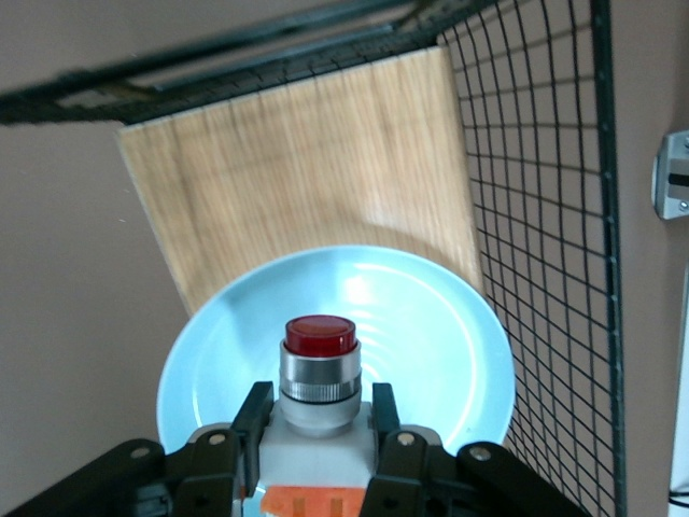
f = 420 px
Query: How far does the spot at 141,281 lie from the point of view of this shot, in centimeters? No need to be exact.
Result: The spot at 141,281 sits about 36 centimeters away.
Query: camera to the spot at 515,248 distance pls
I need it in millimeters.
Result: Its depth is about 394 millimeters.
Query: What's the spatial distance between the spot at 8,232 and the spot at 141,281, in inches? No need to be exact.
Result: Straight line: 4 inches.
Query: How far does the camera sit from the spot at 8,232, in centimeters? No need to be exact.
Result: 33 centimeters from the camera.
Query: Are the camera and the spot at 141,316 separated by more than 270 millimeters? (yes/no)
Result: Yes.
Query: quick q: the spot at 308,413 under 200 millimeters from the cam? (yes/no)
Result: Yes.
